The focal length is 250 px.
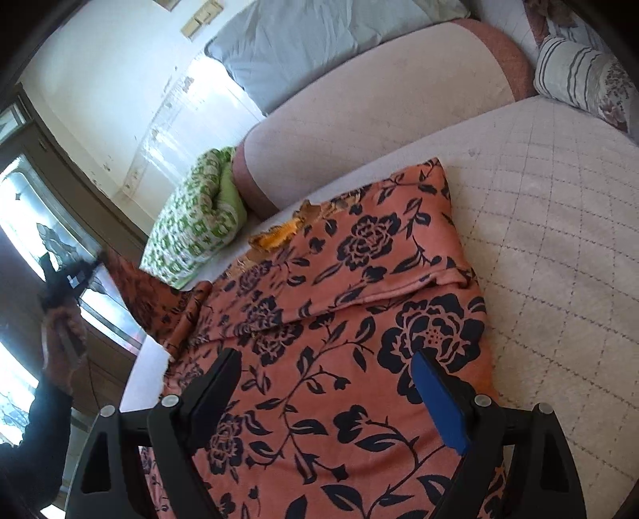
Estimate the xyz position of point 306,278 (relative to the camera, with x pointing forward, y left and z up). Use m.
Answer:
(0.284, 0.021, 0.001)

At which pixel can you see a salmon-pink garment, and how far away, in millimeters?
(360, 288), 225 millimeters

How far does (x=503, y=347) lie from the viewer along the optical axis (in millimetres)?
133

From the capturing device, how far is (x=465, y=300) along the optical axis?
0.158 m

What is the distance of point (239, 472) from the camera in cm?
16.8

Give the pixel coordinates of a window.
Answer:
(24, 208)

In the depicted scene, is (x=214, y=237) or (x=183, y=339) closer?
(x=183, y=339)

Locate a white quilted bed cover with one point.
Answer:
[559,240]

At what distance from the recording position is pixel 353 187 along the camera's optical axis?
0.402 metres

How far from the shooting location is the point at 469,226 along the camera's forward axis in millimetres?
191

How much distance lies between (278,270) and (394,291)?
0.178m

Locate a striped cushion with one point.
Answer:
[579,76]

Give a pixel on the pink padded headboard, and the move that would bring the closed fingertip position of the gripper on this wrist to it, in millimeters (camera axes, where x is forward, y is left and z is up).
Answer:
[360, 120], offset (305, -73, 374)

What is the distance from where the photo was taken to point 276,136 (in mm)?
519

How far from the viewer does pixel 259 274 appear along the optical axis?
0.356 meters

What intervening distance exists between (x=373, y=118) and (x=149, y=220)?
129.9 centimetres

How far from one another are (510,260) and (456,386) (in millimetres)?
130

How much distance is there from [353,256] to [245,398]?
7.63 inches

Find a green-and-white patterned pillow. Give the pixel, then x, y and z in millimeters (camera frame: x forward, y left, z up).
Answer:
(196,224), at (556, 330, 144)

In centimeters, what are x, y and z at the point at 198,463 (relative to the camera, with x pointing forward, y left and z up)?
(19.9, 14.8, -21.6)

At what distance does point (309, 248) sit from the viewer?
1.025 ft

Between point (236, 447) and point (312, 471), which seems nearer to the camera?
point (312, 471)

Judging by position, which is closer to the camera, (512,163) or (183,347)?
(512,163)
